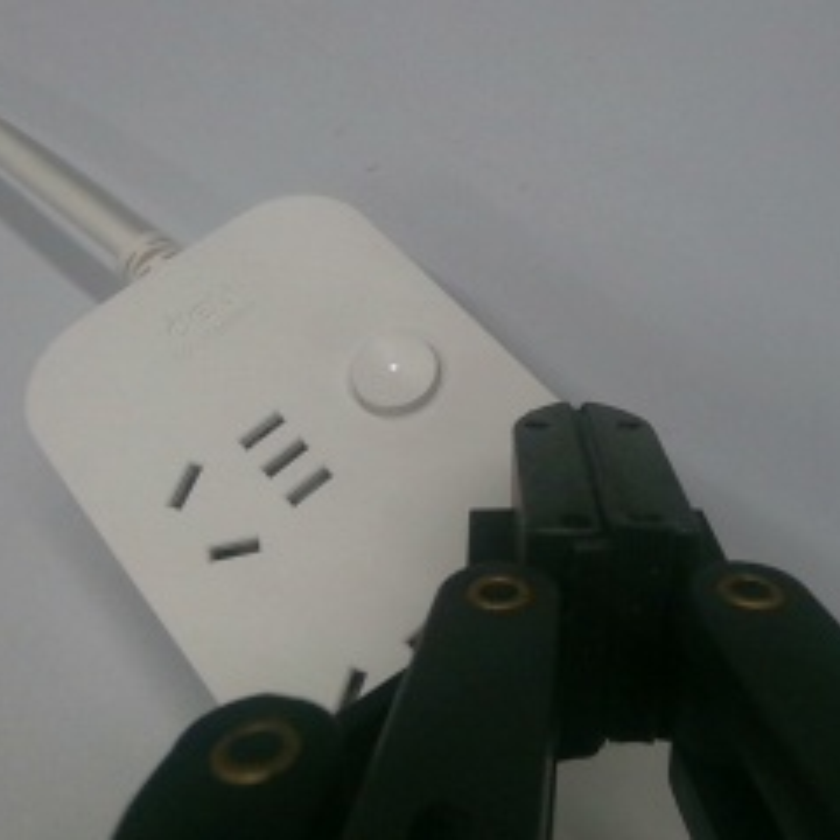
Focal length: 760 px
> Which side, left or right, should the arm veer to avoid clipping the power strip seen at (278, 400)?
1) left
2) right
2)
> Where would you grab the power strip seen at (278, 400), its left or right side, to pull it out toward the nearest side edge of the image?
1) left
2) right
1)
